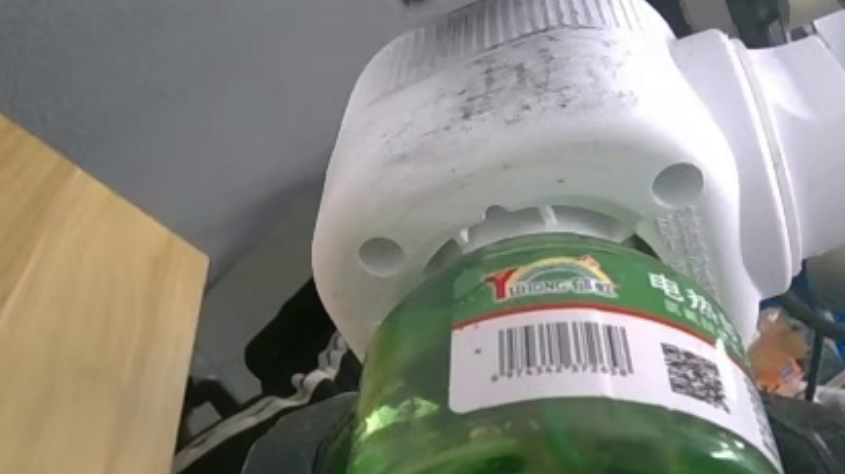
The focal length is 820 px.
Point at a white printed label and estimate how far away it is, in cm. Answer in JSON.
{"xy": [536, 353], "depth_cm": 6.7}
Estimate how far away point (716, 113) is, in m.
0.108
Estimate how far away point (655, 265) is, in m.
0.079
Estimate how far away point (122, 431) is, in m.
0.396
